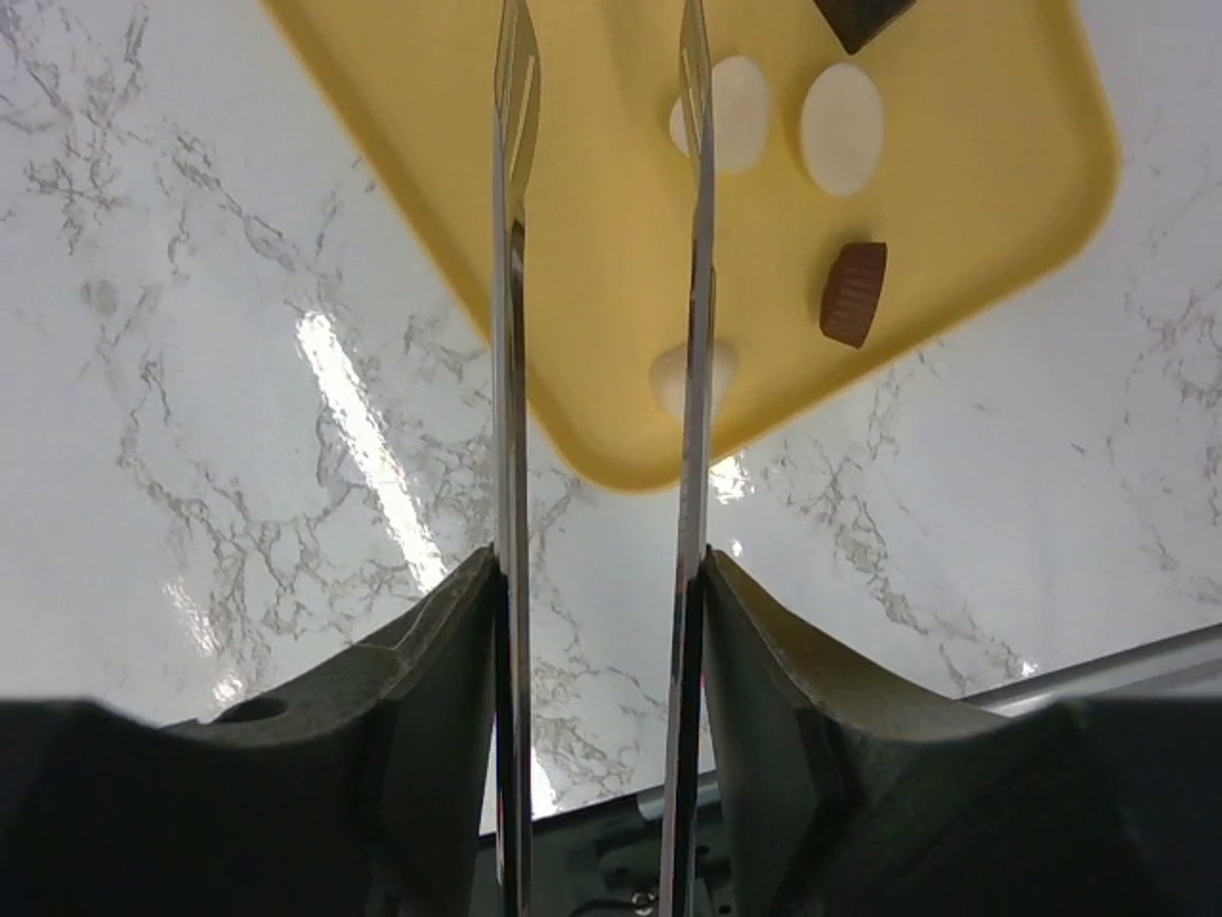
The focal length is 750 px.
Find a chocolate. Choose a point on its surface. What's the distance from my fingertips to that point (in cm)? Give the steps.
Where the fingertips would meet: at (597, 564), depth ≈ 14.9 cm
Chocolate: at (854, 277), depth ≈ 25.3 cm
Forward = object depth - fingertip depth = 25.3 - 14.9 = 10.4 cm
Right of the fingertips ≈ 8.6 cm
Down from the fingertips ≈ -8.3 cm
Total distance = √(forward² + right² + down²) = √(10.4² + 8.6² + (-8.3)²) = 15.8 cm
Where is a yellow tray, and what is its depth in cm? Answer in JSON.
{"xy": [995, 180], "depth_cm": 26.2}
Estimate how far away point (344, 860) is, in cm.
6.2
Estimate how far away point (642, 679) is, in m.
0.33
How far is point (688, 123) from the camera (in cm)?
24.9
